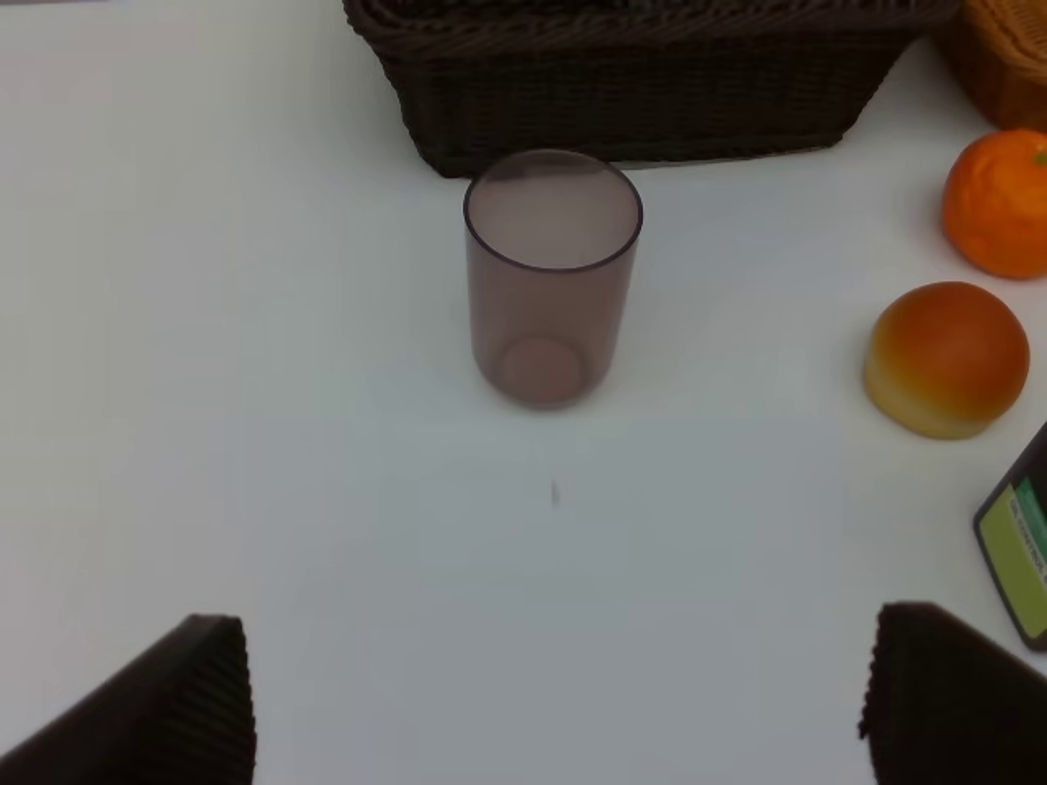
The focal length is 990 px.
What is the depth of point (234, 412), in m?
0.43
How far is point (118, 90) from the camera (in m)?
0.55
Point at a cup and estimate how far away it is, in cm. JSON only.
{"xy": [552, 275], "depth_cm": 35.2}
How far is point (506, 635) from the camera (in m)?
0.37
